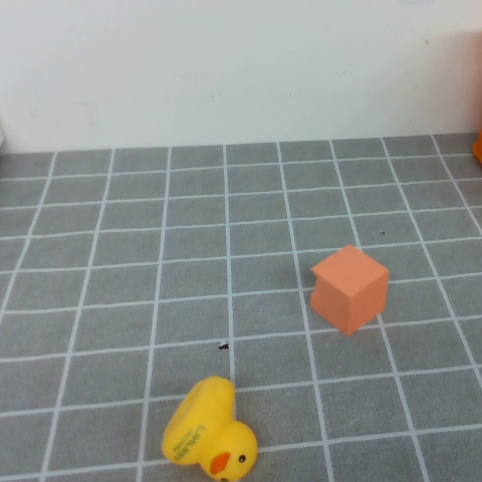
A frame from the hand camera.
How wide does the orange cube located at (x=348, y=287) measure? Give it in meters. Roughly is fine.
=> Somewhere near 0.05 meters.
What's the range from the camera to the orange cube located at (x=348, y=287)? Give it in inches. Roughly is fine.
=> The depth is 15 inches.
